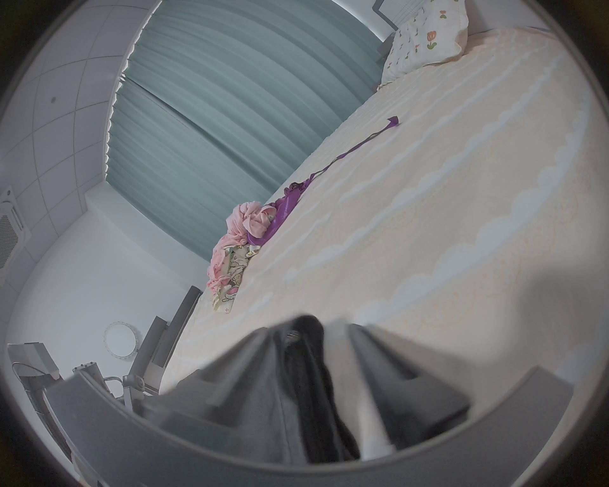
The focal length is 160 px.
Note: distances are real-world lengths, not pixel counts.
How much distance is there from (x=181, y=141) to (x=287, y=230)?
1.820 meters

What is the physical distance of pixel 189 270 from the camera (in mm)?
2110

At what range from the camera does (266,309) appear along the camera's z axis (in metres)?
0.198

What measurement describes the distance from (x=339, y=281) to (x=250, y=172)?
1.575m

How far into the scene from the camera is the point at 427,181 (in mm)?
112

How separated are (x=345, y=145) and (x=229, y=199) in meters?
1.562

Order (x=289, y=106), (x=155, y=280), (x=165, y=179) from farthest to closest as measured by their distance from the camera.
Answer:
1. (x=155, y=280)
2. (x=165, y=179)
3. (x=289, y=106)

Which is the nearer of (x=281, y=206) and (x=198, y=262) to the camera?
(x=281, y=206)

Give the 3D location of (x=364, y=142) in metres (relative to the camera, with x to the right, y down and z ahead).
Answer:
(0.125, -0.210, 0.296)

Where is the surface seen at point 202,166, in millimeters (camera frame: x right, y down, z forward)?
(-1046, -793, 1427)

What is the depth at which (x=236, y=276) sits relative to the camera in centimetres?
39.6

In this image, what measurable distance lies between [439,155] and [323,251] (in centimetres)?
15.2

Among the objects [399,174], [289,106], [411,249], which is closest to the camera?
[411,249]

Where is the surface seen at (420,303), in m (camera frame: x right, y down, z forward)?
(0.061, 0.031, 0.073)

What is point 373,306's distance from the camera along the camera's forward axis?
0.094m

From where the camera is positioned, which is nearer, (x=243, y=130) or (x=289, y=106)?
(x=289, y=106)

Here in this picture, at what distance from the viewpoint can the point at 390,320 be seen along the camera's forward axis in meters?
0.081

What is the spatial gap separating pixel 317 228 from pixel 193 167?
185.9 cm

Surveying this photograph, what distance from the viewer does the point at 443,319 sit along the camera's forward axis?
59mm

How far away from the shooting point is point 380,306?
91 millimetres

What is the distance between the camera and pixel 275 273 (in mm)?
246

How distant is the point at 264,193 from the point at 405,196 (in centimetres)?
160.2

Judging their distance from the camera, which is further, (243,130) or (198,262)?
(198,262)
